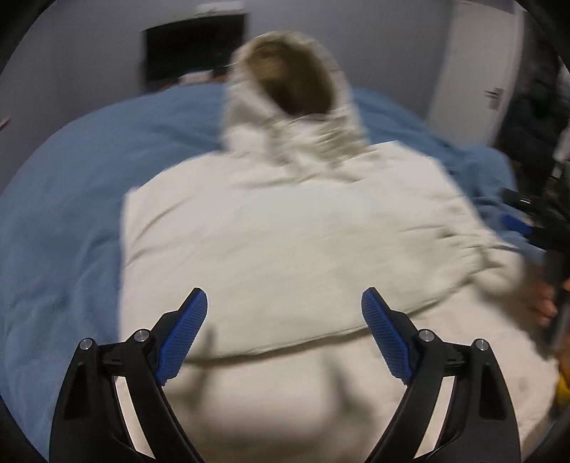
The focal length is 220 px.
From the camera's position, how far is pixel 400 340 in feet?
0.22

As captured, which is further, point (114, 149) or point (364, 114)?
point (364, 114)

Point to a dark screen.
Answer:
(196,50)

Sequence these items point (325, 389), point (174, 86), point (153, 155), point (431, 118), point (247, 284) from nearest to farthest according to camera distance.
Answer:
point (325, 389), point (247, 284), point (153, 155), point (174, 86), point (431, 118)

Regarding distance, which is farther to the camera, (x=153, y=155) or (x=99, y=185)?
(x=153, y=155)

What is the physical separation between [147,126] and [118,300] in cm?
46.0

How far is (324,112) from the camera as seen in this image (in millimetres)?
393

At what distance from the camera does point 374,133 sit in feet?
1.55

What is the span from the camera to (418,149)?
440mm

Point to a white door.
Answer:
[474, 71]

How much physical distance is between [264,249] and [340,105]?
0.994 feet

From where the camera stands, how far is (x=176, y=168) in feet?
0.99

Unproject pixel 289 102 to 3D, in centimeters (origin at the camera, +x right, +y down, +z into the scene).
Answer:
(0.9, -28.3, 40.8)

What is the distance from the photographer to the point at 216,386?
133 mm

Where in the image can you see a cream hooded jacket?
(285,232)

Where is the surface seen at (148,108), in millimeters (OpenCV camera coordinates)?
(-428, -395, 506)

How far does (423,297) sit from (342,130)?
273mm

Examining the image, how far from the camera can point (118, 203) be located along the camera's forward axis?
25.9 cm

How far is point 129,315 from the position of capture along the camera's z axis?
14.3 cm

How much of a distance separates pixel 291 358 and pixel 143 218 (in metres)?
0.24
